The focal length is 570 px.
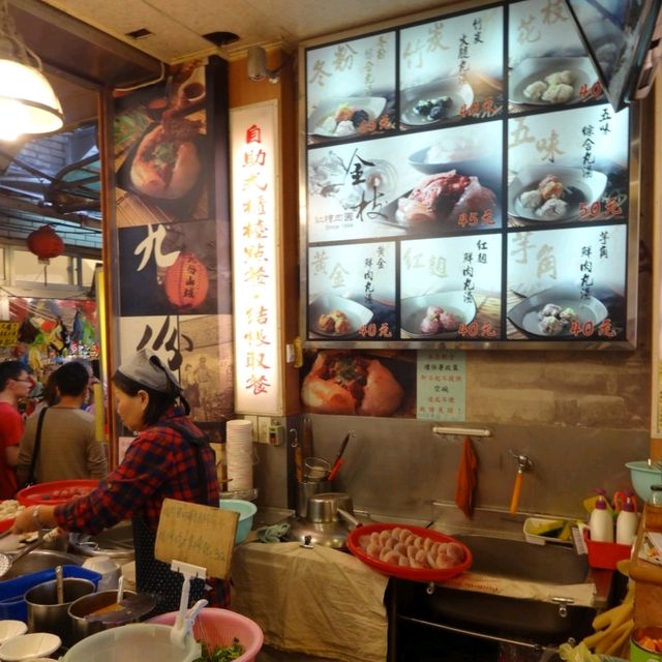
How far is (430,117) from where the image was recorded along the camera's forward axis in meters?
2.93

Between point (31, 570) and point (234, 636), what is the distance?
114 cm

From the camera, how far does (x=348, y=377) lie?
3.31 m

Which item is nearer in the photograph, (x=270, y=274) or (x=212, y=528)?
(x=212, y=528)

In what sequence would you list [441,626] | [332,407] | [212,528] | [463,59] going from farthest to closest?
1. [332,407]
2. [463,59]
3. [441,626]
4. [212,528]

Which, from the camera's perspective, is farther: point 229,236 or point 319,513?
point 229,236

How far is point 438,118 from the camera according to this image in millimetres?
2914

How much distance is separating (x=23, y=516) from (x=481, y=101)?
270 cm

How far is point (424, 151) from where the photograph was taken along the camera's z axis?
116 inches

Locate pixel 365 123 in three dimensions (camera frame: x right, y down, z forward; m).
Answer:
(0.19, -1.13, 3.08)

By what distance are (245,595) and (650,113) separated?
2920 millimetres

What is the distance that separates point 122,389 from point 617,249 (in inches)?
86.7

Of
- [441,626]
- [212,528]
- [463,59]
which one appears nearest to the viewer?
[212,528]

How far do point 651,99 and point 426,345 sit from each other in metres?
1.52

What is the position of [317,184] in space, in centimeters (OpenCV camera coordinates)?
(-8, -83, 323)

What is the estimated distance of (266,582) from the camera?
264 cm

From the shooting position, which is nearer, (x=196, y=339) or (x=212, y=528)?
(x=212, y=528)

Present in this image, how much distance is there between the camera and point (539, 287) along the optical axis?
8.93ft

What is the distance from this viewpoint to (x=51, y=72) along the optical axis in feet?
11.0

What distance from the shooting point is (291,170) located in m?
3.35

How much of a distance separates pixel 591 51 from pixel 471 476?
2013 millimetres

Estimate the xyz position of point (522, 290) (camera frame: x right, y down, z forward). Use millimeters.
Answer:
(931, -198, 2752)

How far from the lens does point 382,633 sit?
238cm
